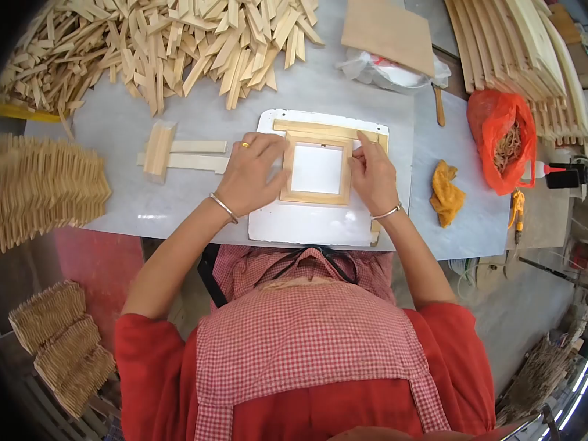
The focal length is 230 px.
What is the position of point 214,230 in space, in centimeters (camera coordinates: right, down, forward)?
(-10.1, 1.3, 27.2)

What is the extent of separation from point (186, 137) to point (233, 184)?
16.0 centimetres

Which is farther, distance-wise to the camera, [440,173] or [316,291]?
[440,173]

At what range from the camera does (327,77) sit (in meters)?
0.344

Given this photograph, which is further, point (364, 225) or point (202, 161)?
point (364, 225)

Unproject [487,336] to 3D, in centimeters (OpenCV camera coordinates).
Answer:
(189.5, 119.2, 140.5)

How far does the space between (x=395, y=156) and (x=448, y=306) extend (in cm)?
27.6

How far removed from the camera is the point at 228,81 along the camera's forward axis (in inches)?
12.09

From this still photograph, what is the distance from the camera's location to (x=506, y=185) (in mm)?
334

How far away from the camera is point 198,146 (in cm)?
34.8

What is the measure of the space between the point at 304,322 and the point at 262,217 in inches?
8.46

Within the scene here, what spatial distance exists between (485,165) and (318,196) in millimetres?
394

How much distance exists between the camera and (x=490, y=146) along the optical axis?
330mm

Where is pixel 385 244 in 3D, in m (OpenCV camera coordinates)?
(0.174, 0.047, 0.403)

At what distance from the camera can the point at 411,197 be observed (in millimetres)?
396

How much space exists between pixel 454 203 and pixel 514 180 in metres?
0.211

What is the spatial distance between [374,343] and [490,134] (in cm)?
48.1

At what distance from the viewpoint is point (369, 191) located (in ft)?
1.014

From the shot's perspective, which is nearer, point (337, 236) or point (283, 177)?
point (283, 177)

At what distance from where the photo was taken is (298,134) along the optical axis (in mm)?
349

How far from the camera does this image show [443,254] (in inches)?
16.36
